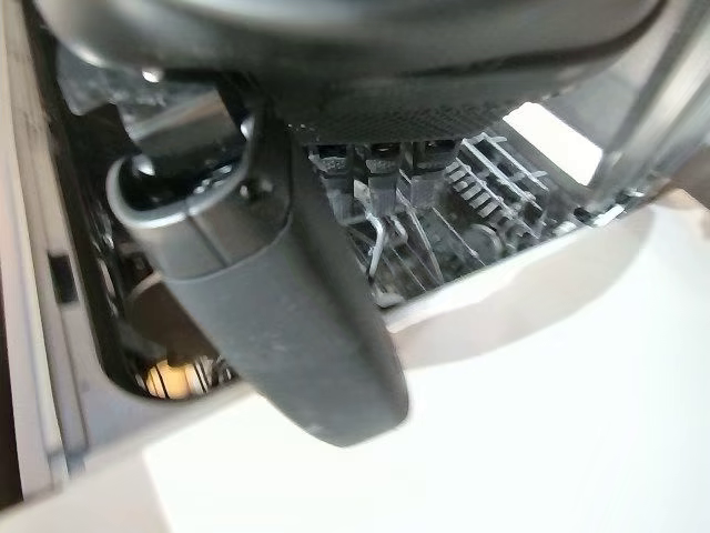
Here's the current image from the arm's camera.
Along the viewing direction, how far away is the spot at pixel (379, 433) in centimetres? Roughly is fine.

9 cm.

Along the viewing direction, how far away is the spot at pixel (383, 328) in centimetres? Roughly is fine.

8 cm.

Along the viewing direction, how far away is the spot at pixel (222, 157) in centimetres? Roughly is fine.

5 cm.

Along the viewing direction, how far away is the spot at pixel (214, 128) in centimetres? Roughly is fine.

5 cm.

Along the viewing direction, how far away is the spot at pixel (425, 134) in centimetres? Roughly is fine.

7 cm.

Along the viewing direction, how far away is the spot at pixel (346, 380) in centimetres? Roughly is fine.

7 cm.

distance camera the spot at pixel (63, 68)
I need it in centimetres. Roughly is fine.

5 cm.

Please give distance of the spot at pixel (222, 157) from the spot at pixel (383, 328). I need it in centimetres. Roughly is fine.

5 cm.

